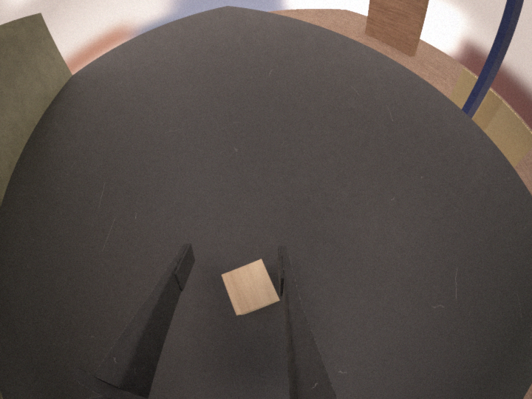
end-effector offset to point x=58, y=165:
Left 13 in, up 2 in and forward 5 in
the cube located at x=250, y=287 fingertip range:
1 in
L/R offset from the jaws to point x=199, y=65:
Left 4 in
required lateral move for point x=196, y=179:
Left
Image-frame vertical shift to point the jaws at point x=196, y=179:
Up
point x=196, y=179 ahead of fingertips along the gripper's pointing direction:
3 in
